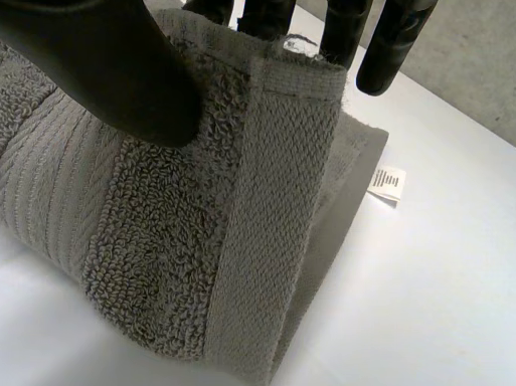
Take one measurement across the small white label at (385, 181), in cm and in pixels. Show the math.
Physical span ≈ 2.7 cm
Edge pixels: (372, 176), (403, 189)
Span in pixels = sqrt((403 - 372)^2 + (189 - 176)^2) = 34 px
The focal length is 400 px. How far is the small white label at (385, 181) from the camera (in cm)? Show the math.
Depth = focal length * physical span / span in pixels = 400 * 2.7 / 34 = 31.8 cm
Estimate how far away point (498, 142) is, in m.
0.537
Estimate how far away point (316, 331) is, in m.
0.188
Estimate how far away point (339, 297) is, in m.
0.208
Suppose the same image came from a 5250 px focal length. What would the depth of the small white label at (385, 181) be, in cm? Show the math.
Depth = focal length * physical span / span in pixels = 5250 * 2.7 / 34 = 416.9 cm
